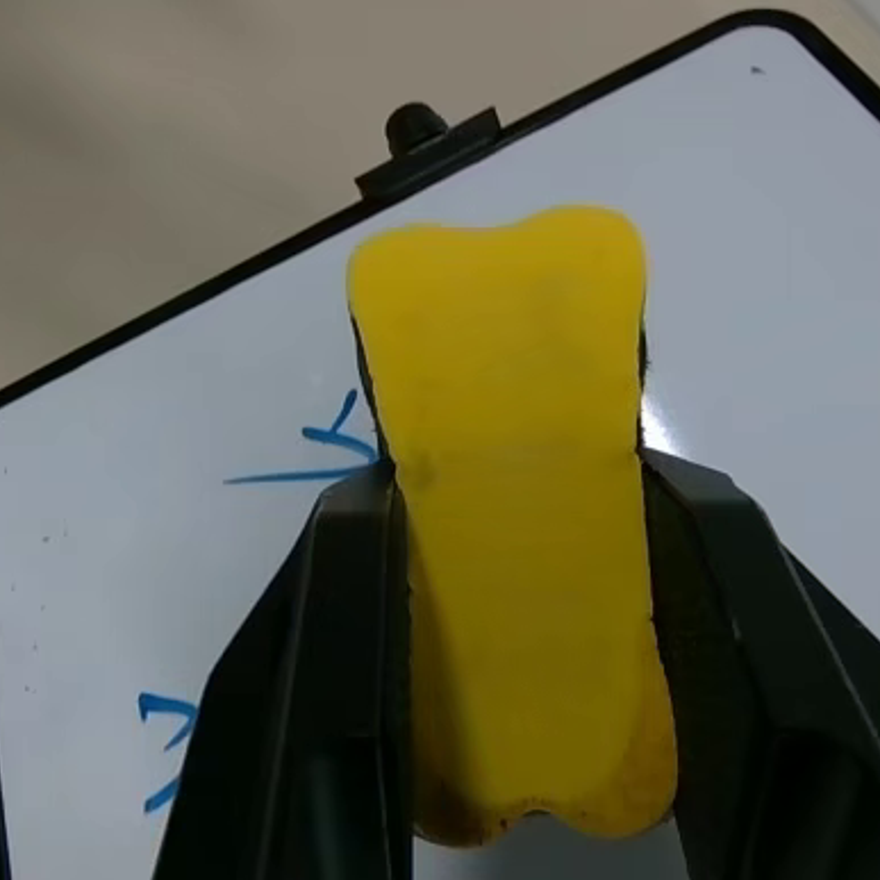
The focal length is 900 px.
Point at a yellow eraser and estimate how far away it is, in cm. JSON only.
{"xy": [499, 330], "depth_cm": 10.0}
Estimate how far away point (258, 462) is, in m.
0.17
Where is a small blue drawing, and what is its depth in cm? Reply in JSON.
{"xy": [333, 437], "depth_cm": 17.2}
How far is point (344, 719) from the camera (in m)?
0.06
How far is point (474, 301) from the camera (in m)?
0.10
